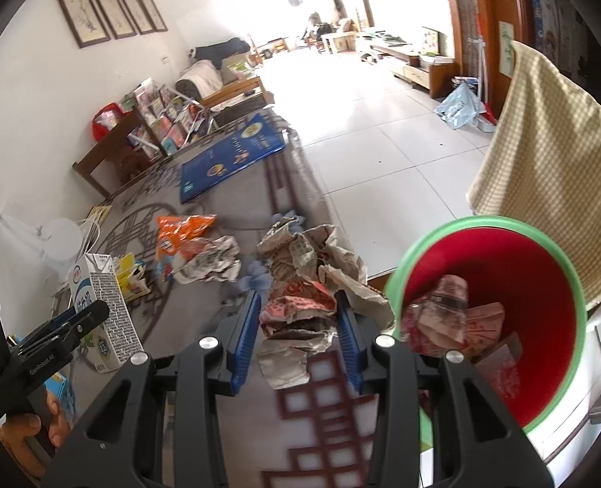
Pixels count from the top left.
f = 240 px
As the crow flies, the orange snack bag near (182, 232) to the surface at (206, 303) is 12.0cm.
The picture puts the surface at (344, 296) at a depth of 10.1cm.
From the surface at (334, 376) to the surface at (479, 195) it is 47.1cm.
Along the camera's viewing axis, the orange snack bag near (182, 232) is 34.4cm out.
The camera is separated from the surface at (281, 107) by 233.8cm.
